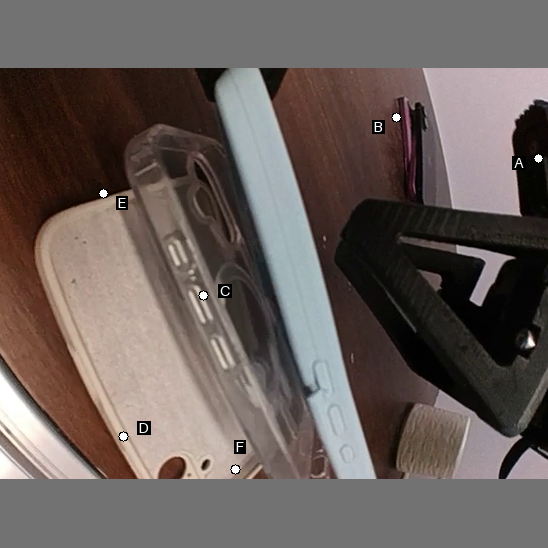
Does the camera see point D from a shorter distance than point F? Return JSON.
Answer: {"value": true}
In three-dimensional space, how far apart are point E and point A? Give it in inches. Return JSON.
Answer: {"value_in": 7.3}
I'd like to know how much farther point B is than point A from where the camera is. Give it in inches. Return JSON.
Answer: {"value_in": 9.3}
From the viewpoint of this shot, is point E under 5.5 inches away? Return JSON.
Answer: {"value": true}
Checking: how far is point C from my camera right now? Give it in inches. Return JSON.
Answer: {"value_in": 3.9}
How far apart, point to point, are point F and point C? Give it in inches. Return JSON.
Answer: {"value_in": 4.4}
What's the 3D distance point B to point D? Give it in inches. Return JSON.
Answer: {"value_in": 15.8}
